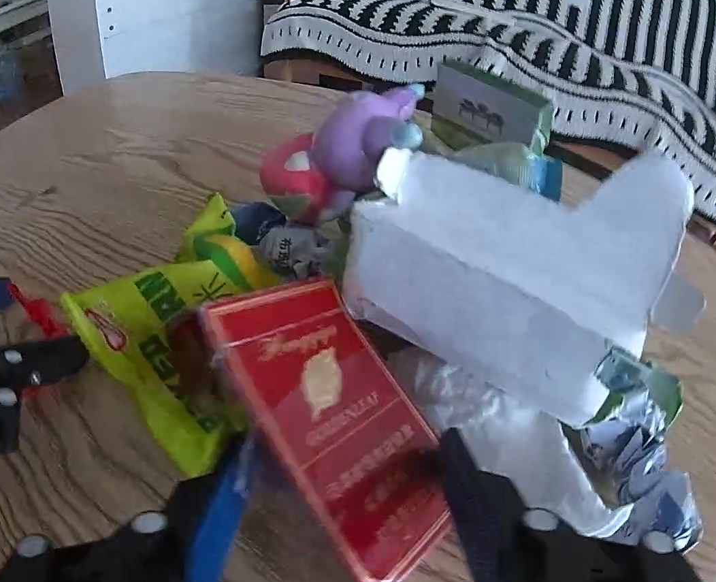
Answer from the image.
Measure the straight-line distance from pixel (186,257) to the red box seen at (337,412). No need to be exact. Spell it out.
Seventy-six millimetres
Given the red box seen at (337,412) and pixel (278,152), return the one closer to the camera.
The red box seen at (337,412)
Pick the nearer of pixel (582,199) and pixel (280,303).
Pixel (280,303)
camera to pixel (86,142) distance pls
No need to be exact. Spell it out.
Three hundred twenty-seven millimetres
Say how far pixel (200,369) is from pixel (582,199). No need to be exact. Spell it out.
Three hundred twenty-one millimetres
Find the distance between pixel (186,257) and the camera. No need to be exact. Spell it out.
One hundred thirty-six millimetres
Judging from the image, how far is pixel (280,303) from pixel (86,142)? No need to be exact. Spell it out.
Three hundred fifty-seven millimetres
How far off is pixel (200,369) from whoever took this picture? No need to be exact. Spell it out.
One hundred fifteen millimetres
